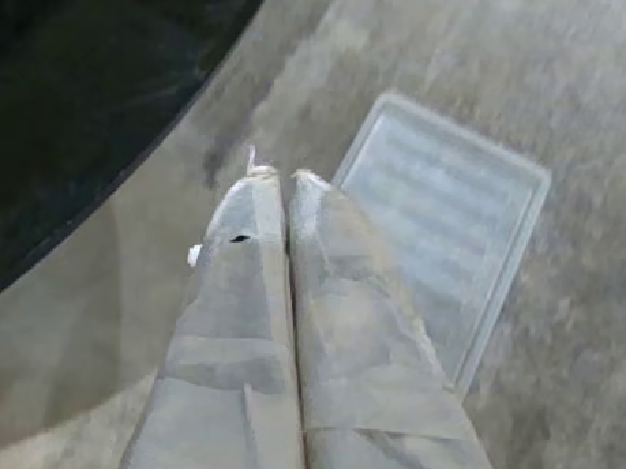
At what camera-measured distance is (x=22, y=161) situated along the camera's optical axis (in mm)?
295

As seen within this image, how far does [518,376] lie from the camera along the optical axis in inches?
31.41

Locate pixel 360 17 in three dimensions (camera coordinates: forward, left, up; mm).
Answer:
(947, -46, 228)

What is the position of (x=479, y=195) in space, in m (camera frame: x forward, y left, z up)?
(0.872, -0.155, 0.037)

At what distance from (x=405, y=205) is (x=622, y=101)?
0.29 metres

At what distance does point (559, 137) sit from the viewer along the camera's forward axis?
0.93 meters

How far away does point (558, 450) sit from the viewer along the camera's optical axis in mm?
776

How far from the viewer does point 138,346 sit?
0.73 m

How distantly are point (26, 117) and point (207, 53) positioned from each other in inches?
2.91

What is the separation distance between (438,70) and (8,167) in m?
0.70

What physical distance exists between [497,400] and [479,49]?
1.253 ft

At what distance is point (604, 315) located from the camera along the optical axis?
0.85 metres

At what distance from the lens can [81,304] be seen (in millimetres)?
731

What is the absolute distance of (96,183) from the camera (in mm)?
298

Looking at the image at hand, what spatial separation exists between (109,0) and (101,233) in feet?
1.49

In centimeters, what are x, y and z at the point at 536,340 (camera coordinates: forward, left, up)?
(81.9, -19.5, -9.5)

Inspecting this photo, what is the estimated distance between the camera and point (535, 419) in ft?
2.57
